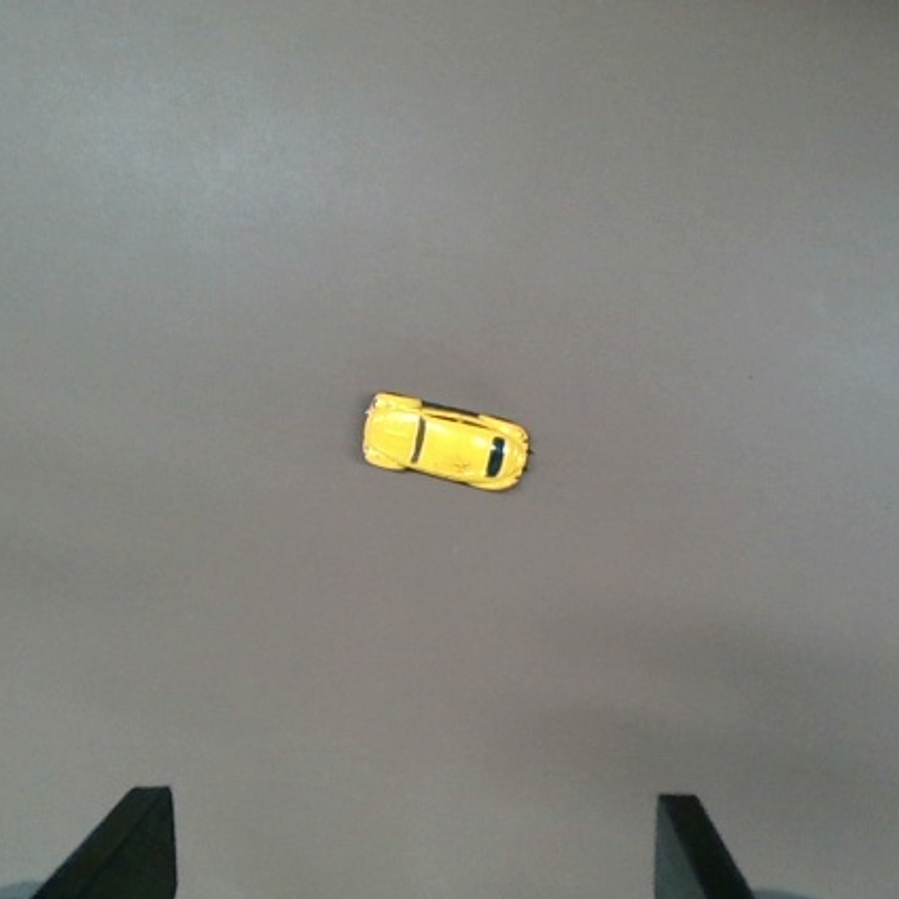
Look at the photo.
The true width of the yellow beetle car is 4.5 centimeters.
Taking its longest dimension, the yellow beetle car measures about 10.4 centimeters.
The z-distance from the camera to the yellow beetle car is 51.5 centimeters.
